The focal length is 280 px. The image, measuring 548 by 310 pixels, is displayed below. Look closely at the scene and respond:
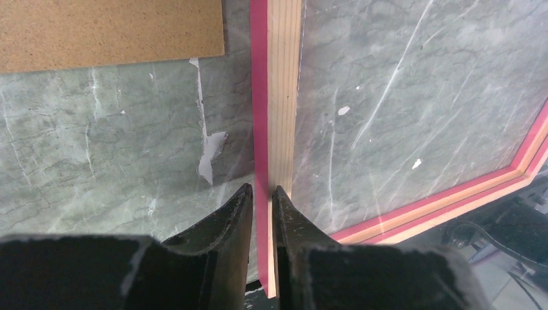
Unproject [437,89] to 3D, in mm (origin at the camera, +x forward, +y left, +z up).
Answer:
(197, -117, 48)

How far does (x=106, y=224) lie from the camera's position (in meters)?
0.140

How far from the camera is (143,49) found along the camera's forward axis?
105mm

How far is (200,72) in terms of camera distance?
12.3cm

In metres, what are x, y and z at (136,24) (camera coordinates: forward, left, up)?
(0.100, 0.049, 0.048)

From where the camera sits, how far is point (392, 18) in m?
0.151

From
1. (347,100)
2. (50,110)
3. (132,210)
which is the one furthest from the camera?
(347,100)

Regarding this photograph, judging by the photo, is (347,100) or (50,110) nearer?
(50,110)

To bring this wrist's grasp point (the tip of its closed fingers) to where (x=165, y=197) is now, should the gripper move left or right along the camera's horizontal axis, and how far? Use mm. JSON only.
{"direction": "left", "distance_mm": 51}

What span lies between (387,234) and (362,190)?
0.063 meters

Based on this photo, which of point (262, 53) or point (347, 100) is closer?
point (262, 53)

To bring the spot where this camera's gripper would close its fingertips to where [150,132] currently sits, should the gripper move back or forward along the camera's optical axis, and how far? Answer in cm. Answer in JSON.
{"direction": "back", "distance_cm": 2.3}

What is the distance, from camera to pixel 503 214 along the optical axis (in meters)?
0.341

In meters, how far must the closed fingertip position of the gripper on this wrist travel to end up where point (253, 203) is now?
0.030

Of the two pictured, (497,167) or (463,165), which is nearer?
(463,165)

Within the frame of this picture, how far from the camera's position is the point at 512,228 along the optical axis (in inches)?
12.97

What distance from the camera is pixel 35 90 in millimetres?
101

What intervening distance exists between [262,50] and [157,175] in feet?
0.259

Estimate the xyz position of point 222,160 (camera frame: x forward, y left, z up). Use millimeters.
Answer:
(151, 27, -2)

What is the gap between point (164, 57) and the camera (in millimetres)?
109

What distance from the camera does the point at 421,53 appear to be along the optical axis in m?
0.174

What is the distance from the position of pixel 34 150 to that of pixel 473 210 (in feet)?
1.287

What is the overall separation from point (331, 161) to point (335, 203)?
4.3cm

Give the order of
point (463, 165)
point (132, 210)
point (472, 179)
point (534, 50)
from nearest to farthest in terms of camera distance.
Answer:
1. point (132, 210)
2. point (534, 50)
3. point (463, 165)
4. point (472, 179)

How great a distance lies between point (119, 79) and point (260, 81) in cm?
5.9

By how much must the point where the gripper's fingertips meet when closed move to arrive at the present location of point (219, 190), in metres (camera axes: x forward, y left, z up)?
(0.011, 0.025, -0.002)

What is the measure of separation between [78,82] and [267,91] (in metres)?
0.075
